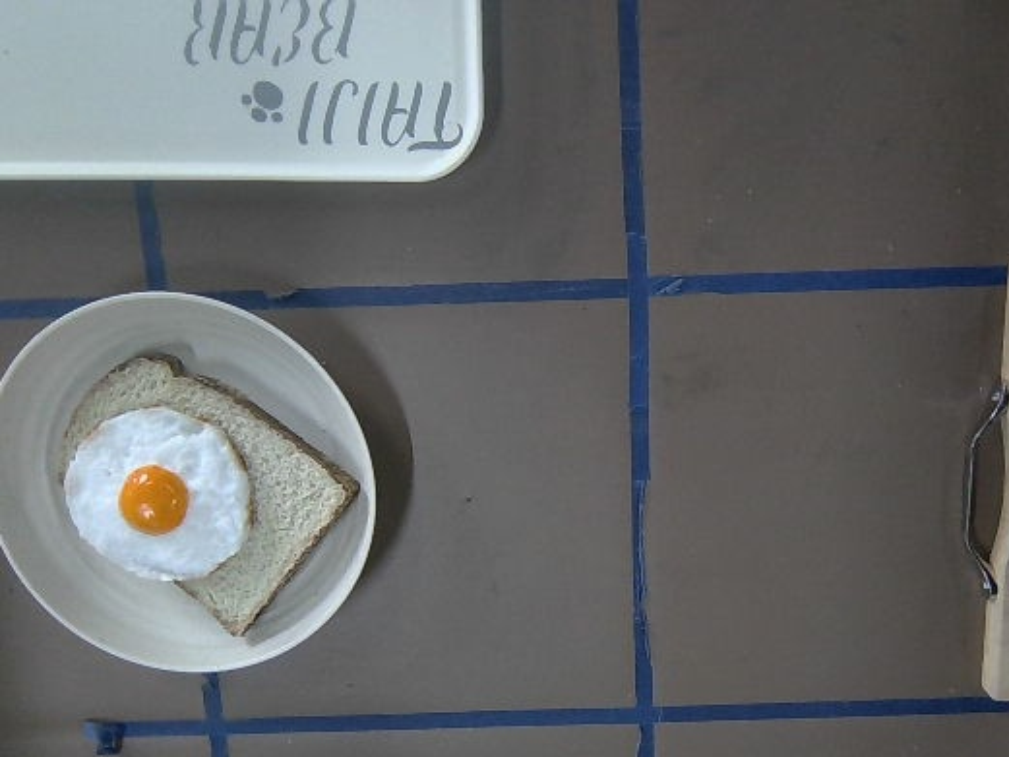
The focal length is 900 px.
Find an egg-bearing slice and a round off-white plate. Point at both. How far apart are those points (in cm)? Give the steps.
Egg-bearing slice: at (157, 483), depth ≈ 45.2 cm
Round off-white plate: at (144, 620), depth ≈ 48.3 cm
Difference across the image ≈ 7.8 cm
Depth difference = 48.3 − 45.2 = 3.1 cm
Total distance = √(difference across the image² + depth difference²) = √(7.8² + 3.1²) = 8.4 cm
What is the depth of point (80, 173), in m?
0.440
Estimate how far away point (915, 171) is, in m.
0.447
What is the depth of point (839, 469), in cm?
48.1
